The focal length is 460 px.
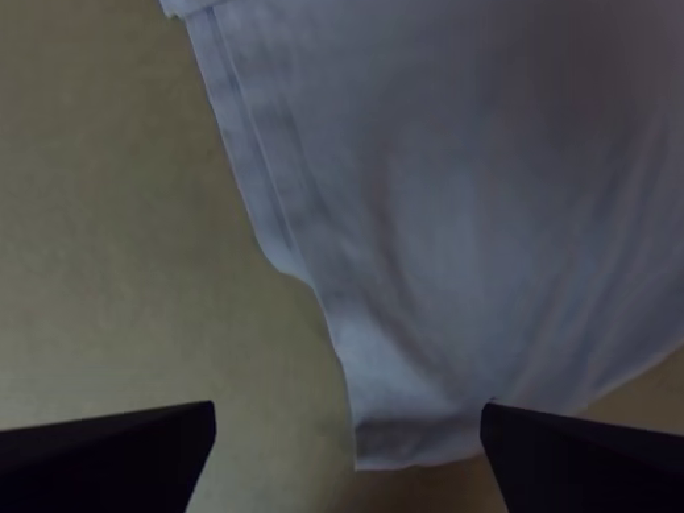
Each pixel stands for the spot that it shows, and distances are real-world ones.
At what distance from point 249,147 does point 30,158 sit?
13.1 cm

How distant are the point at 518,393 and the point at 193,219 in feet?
0.595

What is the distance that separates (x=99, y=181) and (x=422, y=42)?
0.181 meters

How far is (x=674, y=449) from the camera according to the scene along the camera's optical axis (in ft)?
0.165

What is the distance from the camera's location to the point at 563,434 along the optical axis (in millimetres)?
68

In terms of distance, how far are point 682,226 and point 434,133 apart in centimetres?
16.1

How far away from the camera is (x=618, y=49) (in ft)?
0.729

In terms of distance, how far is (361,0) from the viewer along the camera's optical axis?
8.52 inches

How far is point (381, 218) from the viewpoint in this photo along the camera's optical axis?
212mm

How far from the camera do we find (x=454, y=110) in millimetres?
216

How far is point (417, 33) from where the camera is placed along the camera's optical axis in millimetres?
217

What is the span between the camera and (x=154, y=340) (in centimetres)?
20.8

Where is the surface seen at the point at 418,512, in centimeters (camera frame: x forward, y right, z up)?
(20.6, 3.9, -13.1)

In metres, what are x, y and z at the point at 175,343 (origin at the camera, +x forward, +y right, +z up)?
(0.208, -0.081, -0.041)

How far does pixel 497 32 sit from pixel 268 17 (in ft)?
0.402

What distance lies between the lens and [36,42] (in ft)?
0.704

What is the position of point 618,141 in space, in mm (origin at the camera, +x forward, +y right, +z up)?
(218, 155, 68)

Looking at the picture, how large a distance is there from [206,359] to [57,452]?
16.3 cm
